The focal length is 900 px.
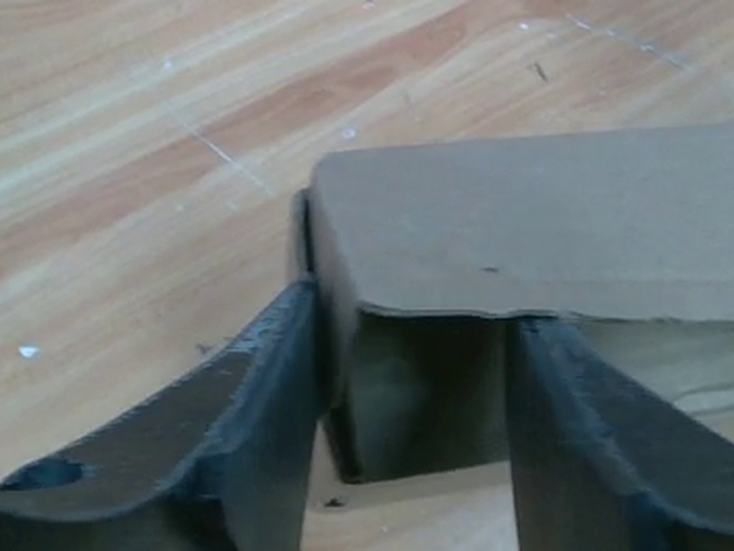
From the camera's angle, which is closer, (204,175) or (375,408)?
(375,408)

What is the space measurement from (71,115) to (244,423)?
18.8 centimetres

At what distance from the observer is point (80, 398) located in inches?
9.16

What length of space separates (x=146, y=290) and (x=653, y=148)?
139 mm

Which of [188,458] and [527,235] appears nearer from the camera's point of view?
[188,458]

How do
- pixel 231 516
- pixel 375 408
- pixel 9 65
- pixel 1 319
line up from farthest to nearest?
pixel 9 65 → pixel 1 319 → pixel 375 408 → pixel 231 516

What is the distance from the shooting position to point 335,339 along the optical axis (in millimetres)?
142

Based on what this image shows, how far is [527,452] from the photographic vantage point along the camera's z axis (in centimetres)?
12.0

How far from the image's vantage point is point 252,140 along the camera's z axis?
0.258 m

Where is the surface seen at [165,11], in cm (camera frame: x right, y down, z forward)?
(-6.0, -7.9, 26.7)

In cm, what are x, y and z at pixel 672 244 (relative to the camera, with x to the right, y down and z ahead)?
(5.3, -0.5, 15.2)

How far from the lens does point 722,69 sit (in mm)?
283

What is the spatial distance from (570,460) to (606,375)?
1.9cm

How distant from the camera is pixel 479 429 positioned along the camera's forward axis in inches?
5.85

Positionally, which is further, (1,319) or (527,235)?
(1,319)

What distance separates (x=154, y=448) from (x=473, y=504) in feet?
0.533

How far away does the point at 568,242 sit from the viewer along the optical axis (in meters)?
0.147

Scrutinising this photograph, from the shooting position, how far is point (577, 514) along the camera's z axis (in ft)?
0.280

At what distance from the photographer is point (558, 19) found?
0.281 meters

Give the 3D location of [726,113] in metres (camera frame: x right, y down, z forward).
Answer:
(0.115, -0.052, 0.278)

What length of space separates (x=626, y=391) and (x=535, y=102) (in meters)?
0.186

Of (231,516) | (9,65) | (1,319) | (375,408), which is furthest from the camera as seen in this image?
(9,65)

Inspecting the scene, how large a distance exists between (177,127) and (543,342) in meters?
0.167
